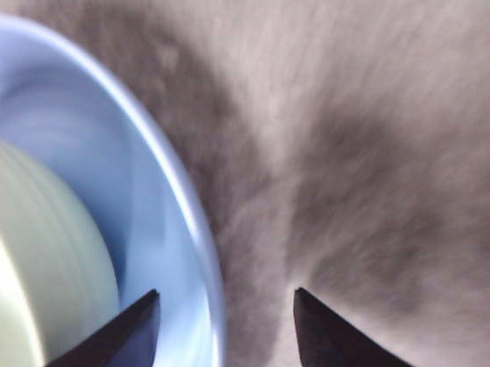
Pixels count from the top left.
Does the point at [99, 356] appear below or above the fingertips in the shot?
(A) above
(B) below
(B) below
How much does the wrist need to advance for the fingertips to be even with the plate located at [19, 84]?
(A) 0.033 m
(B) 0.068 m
(B) 0.068 m
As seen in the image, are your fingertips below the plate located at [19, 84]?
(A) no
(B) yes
(B) yes
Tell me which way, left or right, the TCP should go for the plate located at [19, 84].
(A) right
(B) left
(B) left
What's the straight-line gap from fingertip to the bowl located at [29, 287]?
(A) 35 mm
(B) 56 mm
(B) 56 mm
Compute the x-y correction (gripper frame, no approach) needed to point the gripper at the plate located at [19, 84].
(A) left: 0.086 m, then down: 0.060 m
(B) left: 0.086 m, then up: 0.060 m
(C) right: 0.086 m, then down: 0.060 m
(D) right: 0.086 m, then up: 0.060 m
(B) left: 0.086 m, then up: 0.060 m
